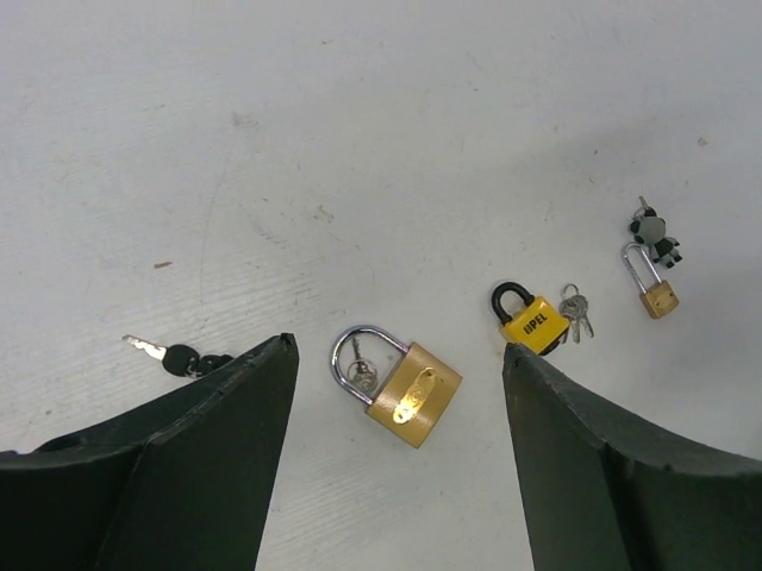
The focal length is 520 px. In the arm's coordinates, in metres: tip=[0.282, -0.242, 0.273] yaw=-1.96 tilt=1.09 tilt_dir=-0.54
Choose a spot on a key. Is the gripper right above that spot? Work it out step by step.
Key: pixel (574, 306)
Going straight down, the gripper lands at: (314, 372)
Error right in the image ≈ 0.227 m
Error up in the image ≈ 0.063 m
Image right, in the arm's axes = (cos(yaw), sin(yaw)) = (cos(-1.96), sin(-1.96)) = (-0.379, -0.925)
Image up, in the arm's axes = (-sin(yaw), cos(yaw)) = (0.925, -0.379)
Move = error right × image right + error up × image up = 0.227 × (-0.379, -0.925) + 0.063 × (0.925, -0.379) = (-0.028, -0.234) m
New position = tip + move = (0.282, -0.242) + (-0.028, -0.234) = (0.254, -0.476) m
Length of the move = √((-0.028)² + (-0.234)²) = 0.236 m
Lined up (within 0.02 m)? 0.236 ≥ 0.02, so no
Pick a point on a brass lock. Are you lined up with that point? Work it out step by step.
Brass lock: pixel (416, 393)
Going straight down, the gripper lands at: (314, 372)
Error right in the image ≈ 0.076 m
Error up in the image ≈ -0.014 m
Image right, in the arm's axes = (cos(yaw), sin(yaw)) = (cos(-1.96), sin(-1.96)) = (-0.379, -0.925)
Image up, in the arm's axes = (-sin(yaw), cos(yaw)) = (0.925, -0.379)
Move = error right × image right + error up × image up = 0.076 × (-0.379, -0.925) + (-0.014) × (0.925, -0.379) = (-0.042, -0.065) m
New position = tip + move = (0.282, -0.242) + (-0.042, -0.065) = (0.240, -0.307) m
Length of the move = √((-0.042)² + (-0.065)²) = 0.077 m
Lined up (within 0.02 m)? 0.077 ≥ 0.02, so no
